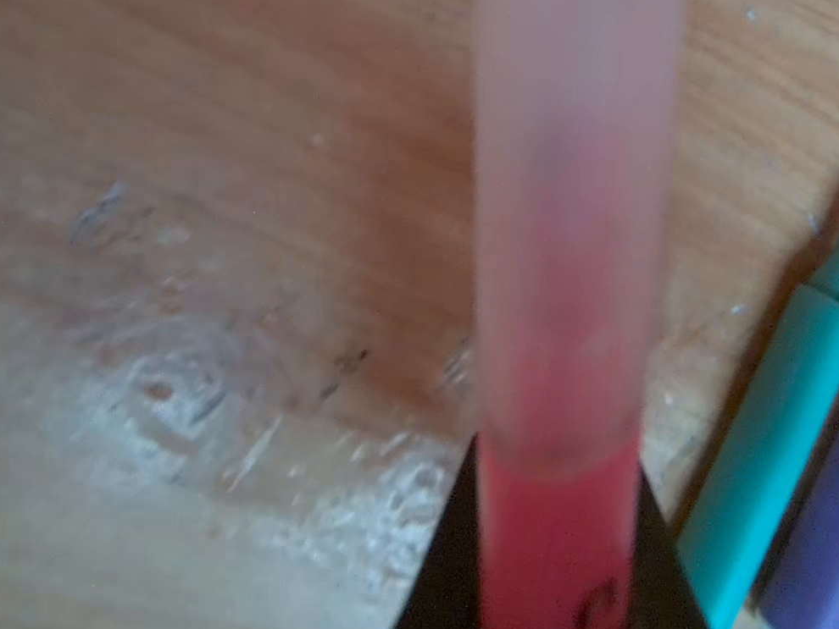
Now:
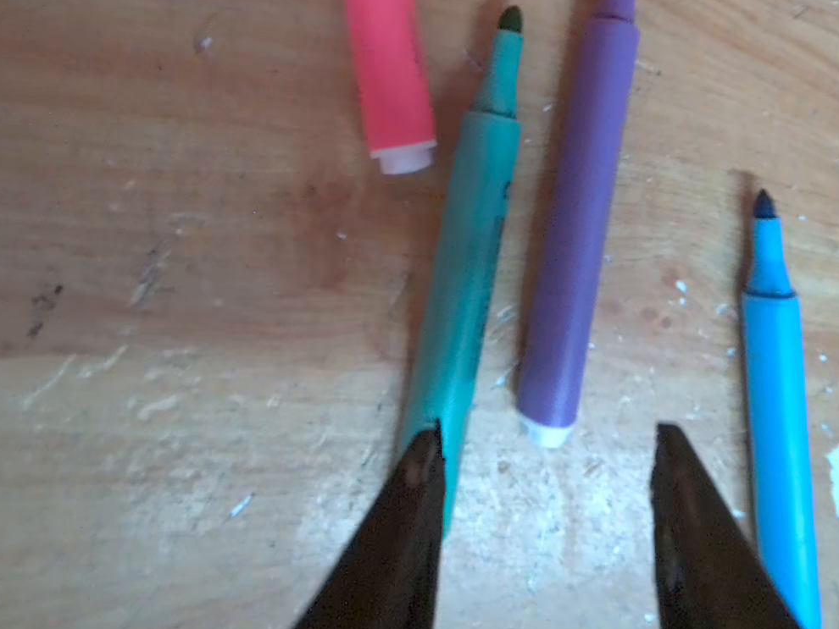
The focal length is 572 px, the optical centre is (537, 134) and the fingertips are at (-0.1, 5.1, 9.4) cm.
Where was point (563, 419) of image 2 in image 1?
out of view
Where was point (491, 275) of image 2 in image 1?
[793, 472]
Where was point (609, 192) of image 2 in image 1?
out of view
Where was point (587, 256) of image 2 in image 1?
out of view
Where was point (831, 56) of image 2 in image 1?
out of view
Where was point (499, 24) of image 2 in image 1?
out of view
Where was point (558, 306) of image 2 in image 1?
out of view
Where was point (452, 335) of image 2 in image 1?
[742, 530]
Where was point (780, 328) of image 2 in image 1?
out of view
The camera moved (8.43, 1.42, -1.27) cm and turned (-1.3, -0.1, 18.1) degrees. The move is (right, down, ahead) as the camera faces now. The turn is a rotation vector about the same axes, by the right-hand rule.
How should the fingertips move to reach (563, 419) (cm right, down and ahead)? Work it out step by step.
Match in image 1: out of view, so can't triangulate
Estimated depth ≈ 13.9 cm
Right of the camera ≈ 0.6 cm
Down from the camera ≈ 6.5 cm
From the fingertips = (right, down, depth) - fingertips = (0.6, 6.5, 13.9) - (-0.1, 5.1, 9.4) = (0.7, 1.4, 4.5) cm
Between the fingers? no
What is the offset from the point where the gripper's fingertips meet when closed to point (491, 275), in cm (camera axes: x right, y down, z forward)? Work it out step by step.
Match in image 1: (793, 472)
Lens distortion: small
Corrected for the turn = (793, 472) rotated by (1.3, 0.1, -18.1) degrees = (881, 360)
Disparity in x = 881 - 491 = 390 px
Pixels from centre = 881 - 537 = 344 px
Depth = (focal length * move right - pixels from centre * move ahead) / disparity = (572 * 8.43 - 344 * (-1.27)) / 390 = (4821.96 - (-436.88)) / 390 = 5258.84 / 390 = 13.5 cm
Right of the camera ≈ -1.1 cm
Down from the camera ≈ 3.1 cm
From the fingertips = (right, down, depth) - fingertips = (-1.1, 3.1, 13.5) - (-0.1, 5.1, 9.4) = (-1.0, -2.0, 4.1) cm
Between the fingers? no
